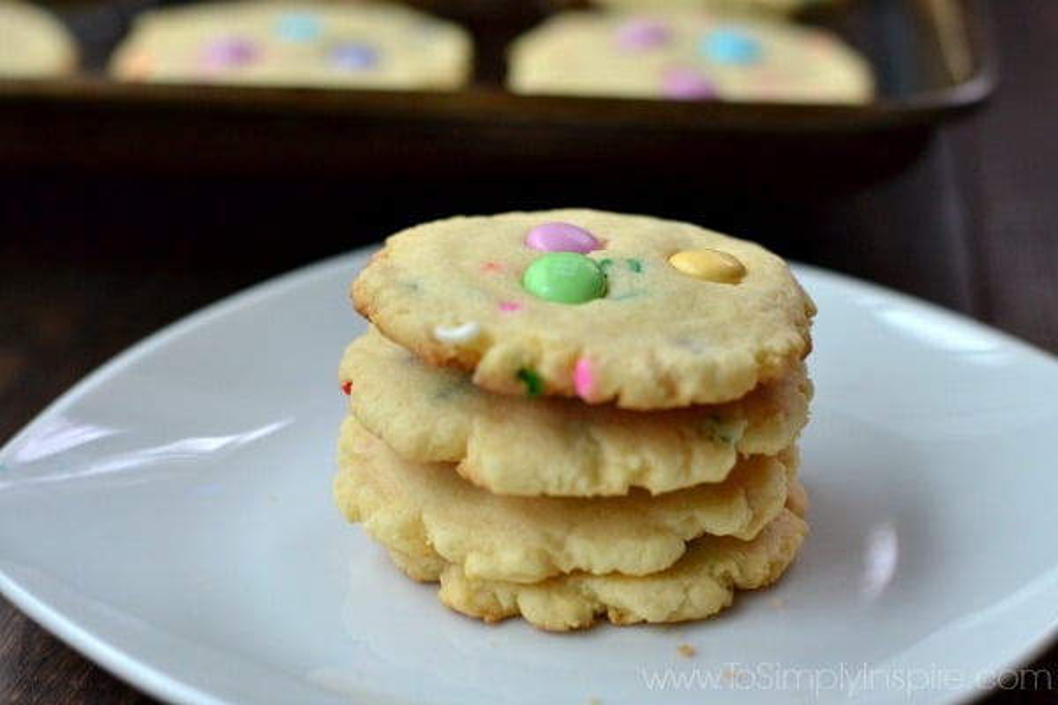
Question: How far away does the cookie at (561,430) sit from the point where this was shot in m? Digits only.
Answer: 0.378

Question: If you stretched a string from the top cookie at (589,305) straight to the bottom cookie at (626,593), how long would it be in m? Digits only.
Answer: 0.046

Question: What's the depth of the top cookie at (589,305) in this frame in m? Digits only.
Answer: 0.385

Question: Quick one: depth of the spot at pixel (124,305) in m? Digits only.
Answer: 0.545

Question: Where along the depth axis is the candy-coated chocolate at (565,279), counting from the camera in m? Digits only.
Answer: 0.390

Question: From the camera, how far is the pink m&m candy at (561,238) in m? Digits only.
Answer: 0.413

